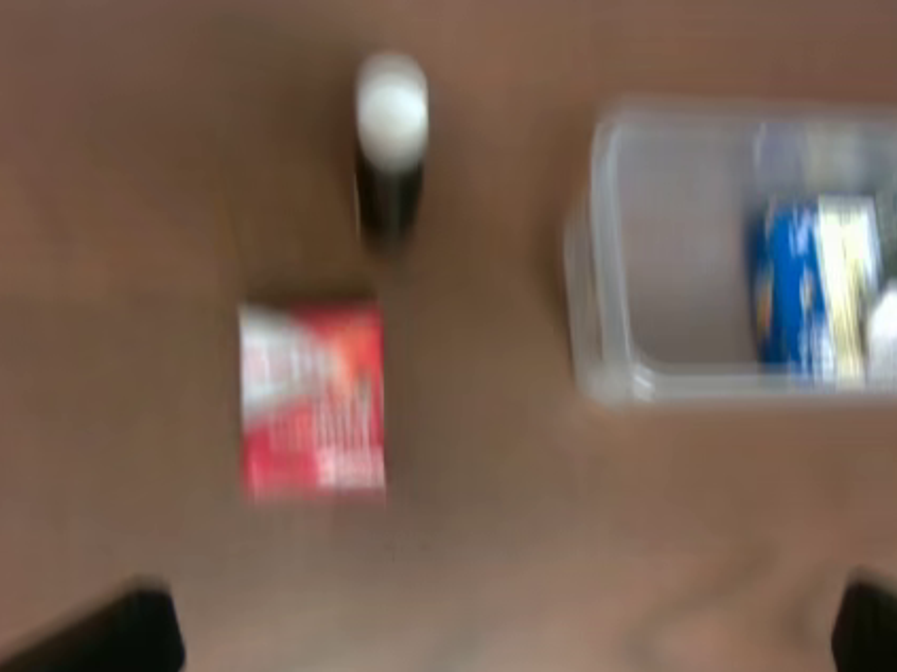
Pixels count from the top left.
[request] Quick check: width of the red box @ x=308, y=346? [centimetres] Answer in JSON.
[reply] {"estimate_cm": 6.6}
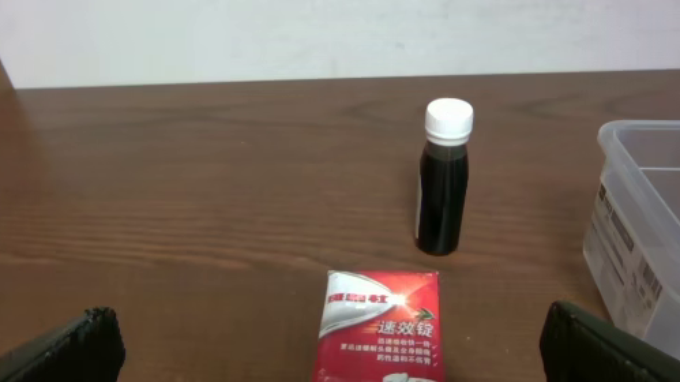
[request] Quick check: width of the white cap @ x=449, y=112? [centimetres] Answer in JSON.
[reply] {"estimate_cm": 2.9}
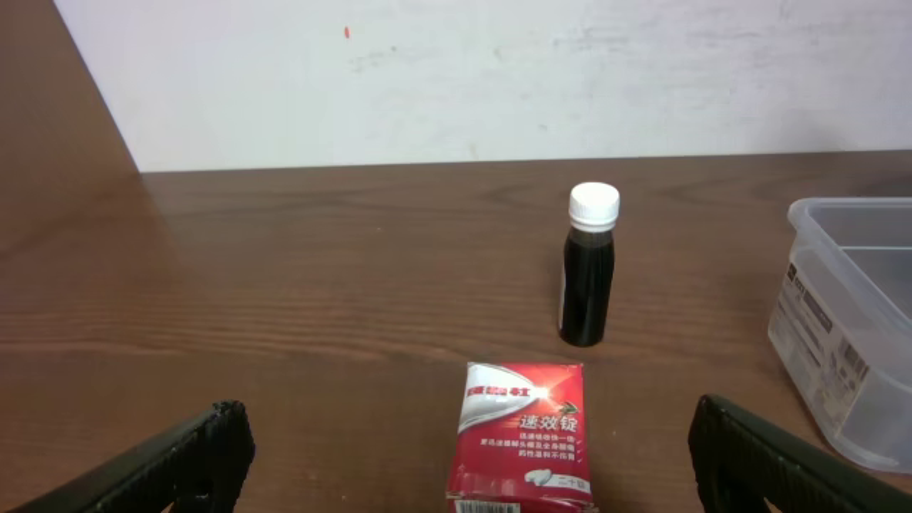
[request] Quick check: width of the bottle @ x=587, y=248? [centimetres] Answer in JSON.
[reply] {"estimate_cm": 3.1}
